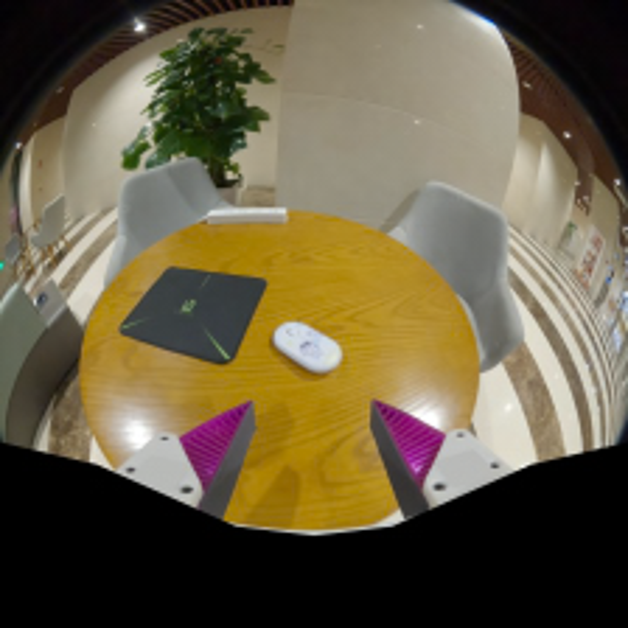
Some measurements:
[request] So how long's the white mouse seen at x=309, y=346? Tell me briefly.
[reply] Probably 4.3 inches.
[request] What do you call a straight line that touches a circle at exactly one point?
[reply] A tangent
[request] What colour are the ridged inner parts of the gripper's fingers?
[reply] They are a bright magenta.
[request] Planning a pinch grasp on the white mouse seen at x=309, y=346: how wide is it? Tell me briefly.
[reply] Best guess: 2.3 inches.
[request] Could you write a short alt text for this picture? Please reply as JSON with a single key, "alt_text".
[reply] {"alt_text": "Fisheye view of a gripper reaching over a round table with a few objects on it, with chairs and a leafy plant behind."}
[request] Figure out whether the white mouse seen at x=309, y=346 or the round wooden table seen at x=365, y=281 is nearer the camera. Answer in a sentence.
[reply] The white mouse is the nearer one.
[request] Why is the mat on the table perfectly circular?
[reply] It isn't circular; the mat on the table is four-sided.
